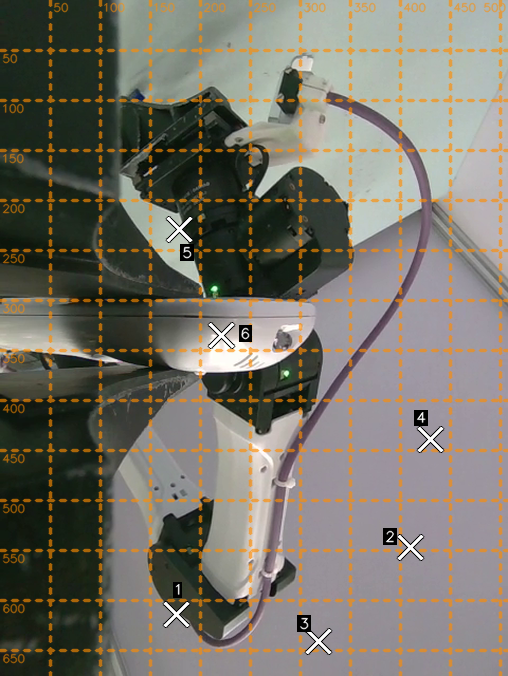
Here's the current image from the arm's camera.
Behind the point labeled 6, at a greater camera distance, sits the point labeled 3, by 61 cm.
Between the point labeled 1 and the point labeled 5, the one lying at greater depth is the point labeled 1.
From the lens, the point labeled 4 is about 81 cm away.
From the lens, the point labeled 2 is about 75 cm away.
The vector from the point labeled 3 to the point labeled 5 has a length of 73 cm.
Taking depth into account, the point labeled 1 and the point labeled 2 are 45 cm apart.
